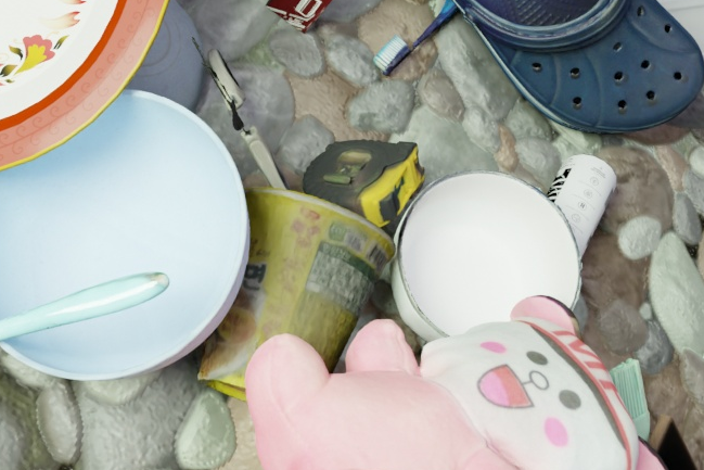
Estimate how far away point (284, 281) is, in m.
0.51
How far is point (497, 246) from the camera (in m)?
0.58
